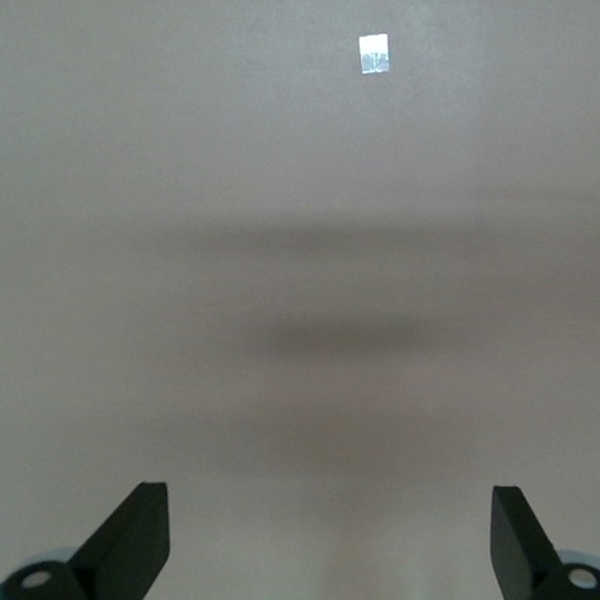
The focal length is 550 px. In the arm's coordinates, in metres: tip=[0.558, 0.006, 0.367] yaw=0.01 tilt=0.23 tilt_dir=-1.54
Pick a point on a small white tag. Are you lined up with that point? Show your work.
Small white tag: at (375, 53)
Spot straight below the gripper: (352, 230)
Error right in the picture ≈ 0.026 m
Error up in the picture ≈ 0.156 m
Picture right, in the arm's axes = (cos(yaw), sin(yaw)) = (cos(0.01), sin(0.01)) = (1.000, 0.010)
Picture up, in the arm's axes = (-sin(yaw), cos(yaw)) = (-0.010, 1.000)
Move = error right * picture right + error up * picture up = 0.026 * (1.000, 0.010) + 0.156 * (-0.010, 1.000) = (0.024, 0.156) m
New position = tip + move = (0.558, 0.006) + (0.024, 0.156) = (0.582, 0.162) m
Distance to move = sqrt(0.024^2 + 0.156^2) = 0.158 m
Lined up (within 0.02 m)? 0.158 >= 0.02, so no
